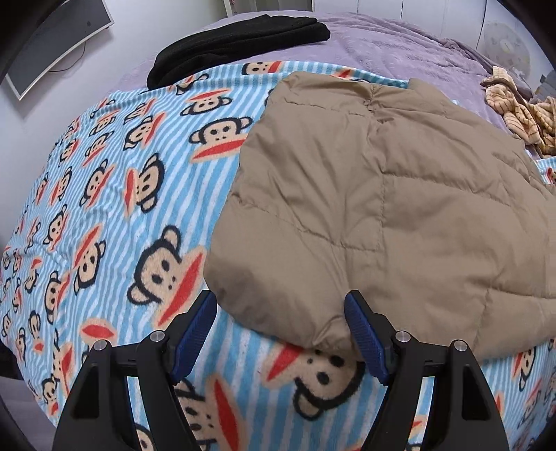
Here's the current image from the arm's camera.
### Estimate the true distance between the fleece blanket seen at <104, 194> and the puffer jacket seen at <400, 194>. Give it in centimetres. Round it. Tell me briefly.
About 32 centimetres.

### Estimate the true distance between the surface at <273, 291> and the surface at <359, 335>. Give it in centimetres. Round it. Tell me briefly.
About 5 centimetres.

### Estimate the true distance between the surface at <395, 172> and the surface at <387, 179>. Give it in centimetres. Round it. Tell me briefly.
About 1 centimetre.

### Estimate the true distance between the surface at <420, 209> and the surface at <126, 309>. Give it in centimetres. Round it. Tell me briefly.
About 25 centimetres.

### From the camera, how far is the fleece blanket seen at <104, 194>, in centimetres? Round it. Tell me briefly.
About 21 centimetres.

### Which has the larger depth value, the surface at <456, 232> or the surface at <126, 309>? Answer in a sentence.
The surface at <126, 309>, it's more distant.

### how about the puffer jacket seen at <400, 194>, is it farther than 7 centimetres from the camera
True or false?
True

